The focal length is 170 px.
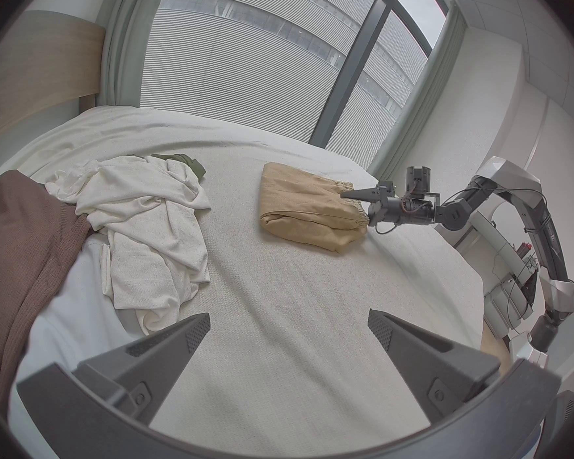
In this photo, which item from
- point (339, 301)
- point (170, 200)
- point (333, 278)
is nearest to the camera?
point (170, 200)

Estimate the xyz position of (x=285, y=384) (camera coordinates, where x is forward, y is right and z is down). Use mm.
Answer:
(121, -1, 142)

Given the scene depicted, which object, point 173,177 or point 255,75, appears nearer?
point 173,177

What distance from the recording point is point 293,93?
3.448 ft

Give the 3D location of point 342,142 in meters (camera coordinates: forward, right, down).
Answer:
(1.397, 0.503, -0.784)

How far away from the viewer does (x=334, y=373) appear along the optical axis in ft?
0.461

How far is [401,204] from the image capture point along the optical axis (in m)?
0.316

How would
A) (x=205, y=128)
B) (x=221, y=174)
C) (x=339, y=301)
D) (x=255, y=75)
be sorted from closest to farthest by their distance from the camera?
1. (x=339, y=301)
2. (x=221, y=174)
3. (x=205, y=128)
4. (x=255, y=75)

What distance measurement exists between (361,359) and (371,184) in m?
0.951

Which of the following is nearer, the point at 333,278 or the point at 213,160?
the point at 333,278

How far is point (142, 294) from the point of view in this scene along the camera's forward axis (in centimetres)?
10.2

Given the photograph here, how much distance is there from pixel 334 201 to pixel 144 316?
31.6 centimetres

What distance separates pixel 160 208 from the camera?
0.163 meters

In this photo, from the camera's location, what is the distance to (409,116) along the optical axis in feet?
4.143

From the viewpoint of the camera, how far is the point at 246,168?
0.412m

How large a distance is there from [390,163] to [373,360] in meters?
1.966

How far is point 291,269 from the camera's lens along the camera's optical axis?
0.766 ft

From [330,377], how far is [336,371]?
0.39 inches

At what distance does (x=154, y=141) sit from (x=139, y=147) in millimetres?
59

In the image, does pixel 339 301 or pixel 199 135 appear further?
pixel 199 135

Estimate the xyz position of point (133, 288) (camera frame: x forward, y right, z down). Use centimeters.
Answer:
(10.0, -11.9, 4.6)

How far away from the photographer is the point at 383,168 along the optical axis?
1.618 m

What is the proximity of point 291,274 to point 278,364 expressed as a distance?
115 millimetres
